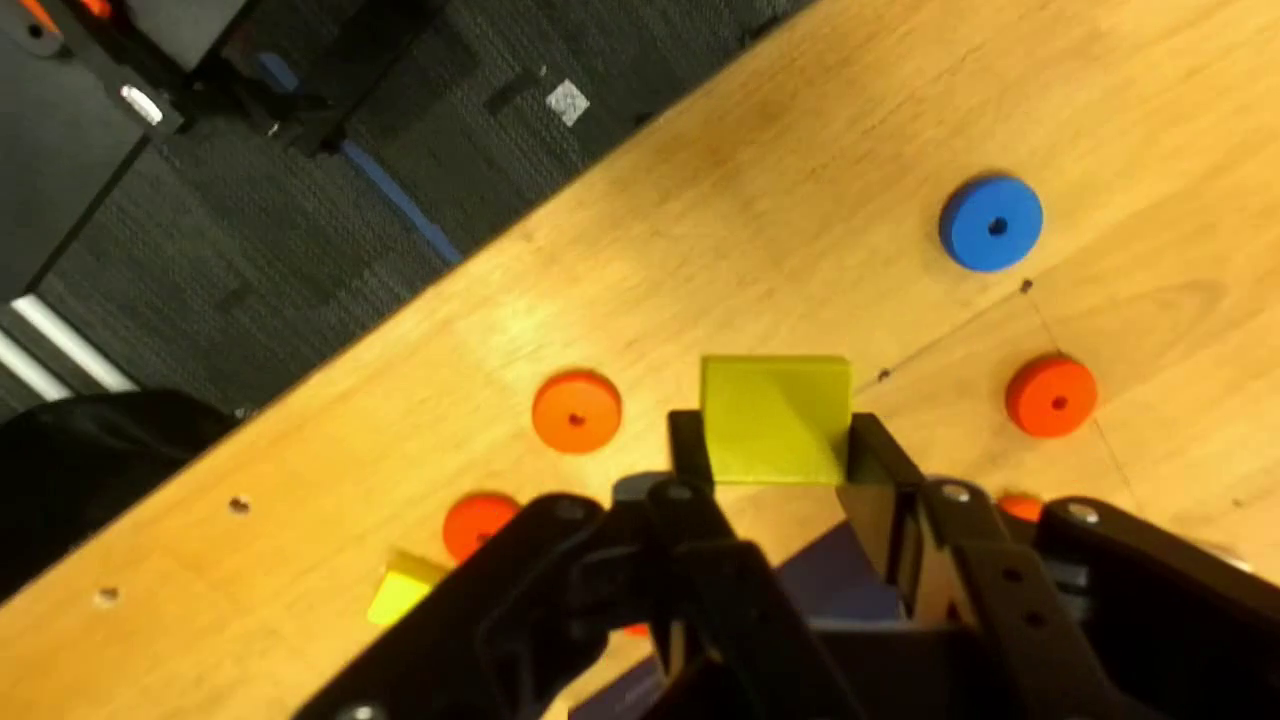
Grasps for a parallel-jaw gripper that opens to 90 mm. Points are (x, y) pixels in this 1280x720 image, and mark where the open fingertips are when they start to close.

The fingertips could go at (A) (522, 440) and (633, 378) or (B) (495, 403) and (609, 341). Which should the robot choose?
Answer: A

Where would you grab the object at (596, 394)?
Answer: [[505, 406], [646, 412]]

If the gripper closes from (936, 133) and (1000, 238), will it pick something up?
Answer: No

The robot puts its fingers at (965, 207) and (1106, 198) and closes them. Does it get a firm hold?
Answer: No

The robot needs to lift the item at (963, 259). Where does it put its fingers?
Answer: [[949, 289], [1026, 148]]

